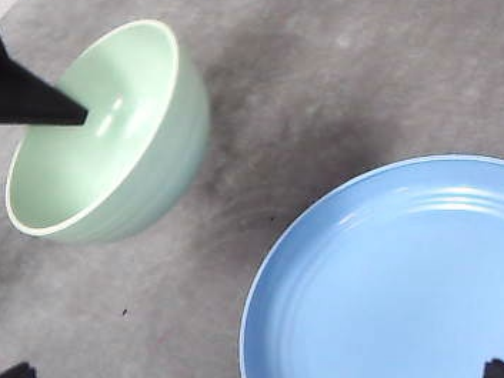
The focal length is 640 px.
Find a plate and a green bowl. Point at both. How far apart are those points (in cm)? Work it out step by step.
Plate: pixel (437, 266), depth ≈ 36.3 cm
Green bowl: pixel (59, 180), depth ≈ 41.0 cm
Difference across the image ≈ 23.4 cm
Depth difference = 41.0 - 36.3 = 4.7 cm
Distance = √(difference across the image² + depth difference²) = √(23.4² + 4.7²) = 23.9 cm
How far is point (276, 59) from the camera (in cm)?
53.9
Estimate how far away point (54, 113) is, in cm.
40.1
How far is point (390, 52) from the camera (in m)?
0.484
